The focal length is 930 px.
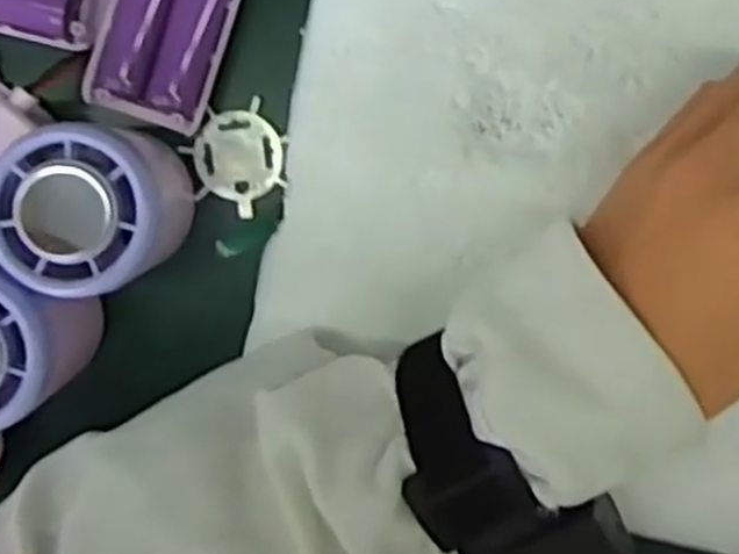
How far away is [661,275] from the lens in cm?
26.3

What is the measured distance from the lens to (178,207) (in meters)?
0.336

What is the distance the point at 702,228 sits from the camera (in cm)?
25.9

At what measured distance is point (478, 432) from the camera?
281mm

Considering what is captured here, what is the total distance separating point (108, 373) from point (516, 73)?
0.610ft

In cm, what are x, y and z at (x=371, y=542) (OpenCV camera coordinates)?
(0.1, 7.8, 28.6)

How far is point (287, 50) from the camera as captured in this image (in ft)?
1.109

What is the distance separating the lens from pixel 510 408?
277 mm

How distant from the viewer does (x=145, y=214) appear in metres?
0.305

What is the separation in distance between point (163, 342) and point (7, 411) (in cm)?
6.1

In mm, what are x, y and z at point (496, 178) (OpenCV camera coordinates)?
(46, -36, 334)

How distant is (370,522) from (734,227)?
13.6cm

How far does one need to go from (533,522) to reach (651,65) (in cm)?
16.3

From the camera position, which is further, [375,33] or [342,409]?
[375,33]

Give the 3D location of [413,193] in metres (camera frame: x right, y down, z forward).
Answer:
(0.016, -0.031, 0.336)

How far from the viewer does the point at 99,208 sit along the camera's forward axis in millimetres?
299

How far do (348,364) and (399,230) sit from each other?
55 mm

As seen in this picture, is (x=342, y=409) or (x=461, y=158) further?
(x=461, y=158)

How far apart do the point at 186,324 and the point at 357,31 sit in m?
0.126

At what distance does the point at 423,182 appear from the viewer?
1.099ft
